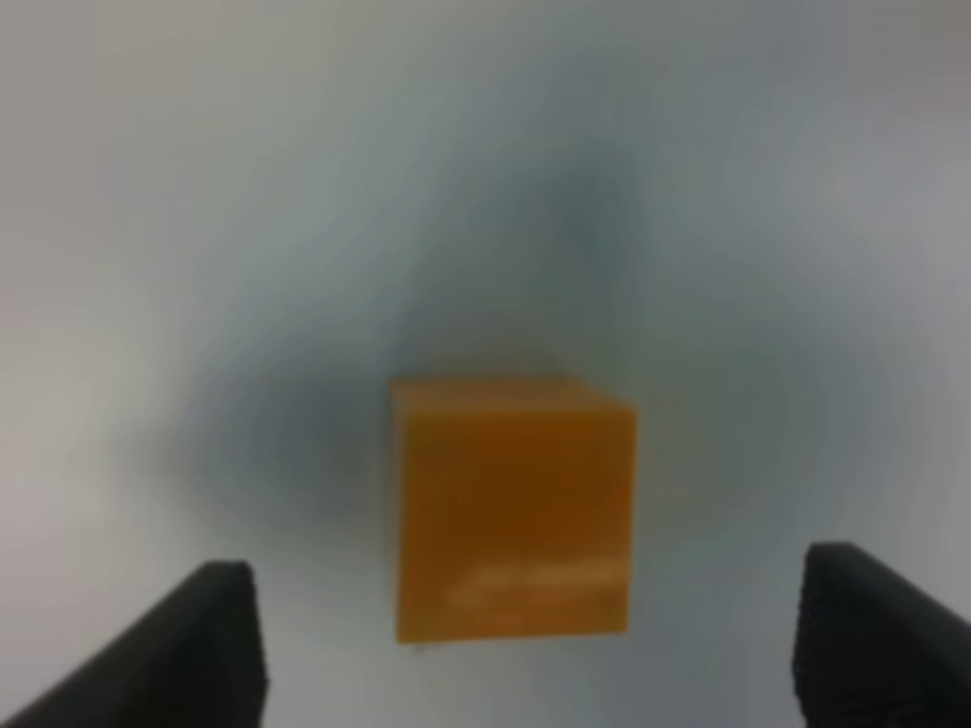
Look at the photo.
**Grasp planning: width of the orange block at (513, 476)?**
4.0 cm

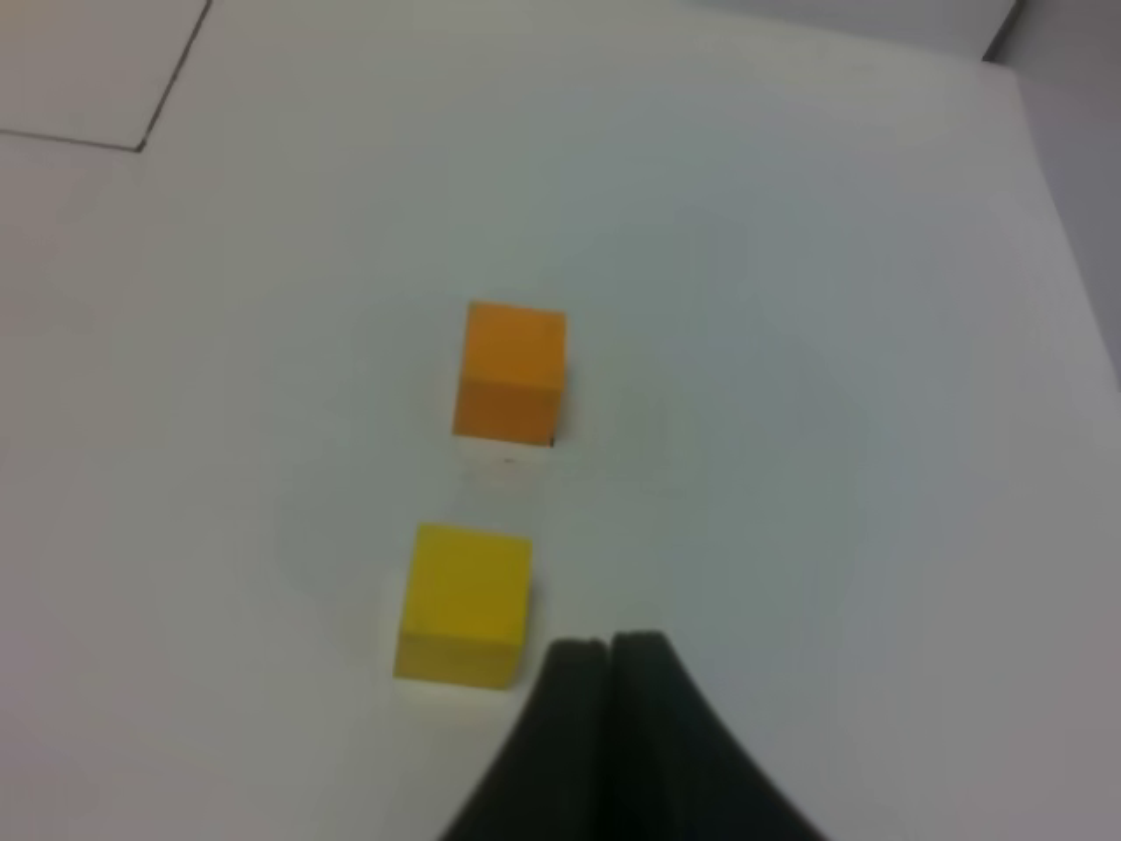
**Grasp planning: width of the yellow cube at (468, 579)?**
4.1 cm

